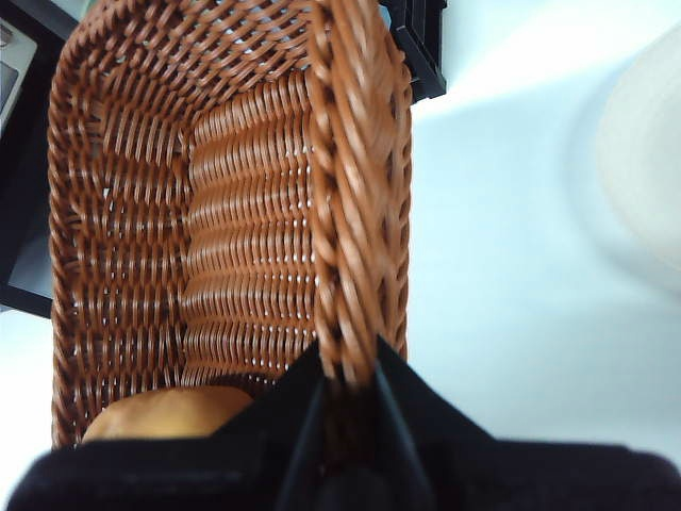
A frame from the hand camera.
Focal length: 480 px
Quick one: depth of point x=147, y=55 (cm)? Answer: 22 centimeters
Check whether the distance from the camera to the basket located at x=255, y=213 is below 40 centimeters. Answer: yep
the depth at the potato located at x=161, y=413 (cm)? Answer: 18 centimeters
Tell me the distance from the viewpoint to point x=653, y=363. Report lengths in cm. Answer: 27 centimeters
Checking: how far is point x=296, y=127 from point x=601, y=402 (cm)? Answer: 23 centimeters
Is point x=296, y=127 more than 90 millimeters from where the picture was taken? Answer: yep
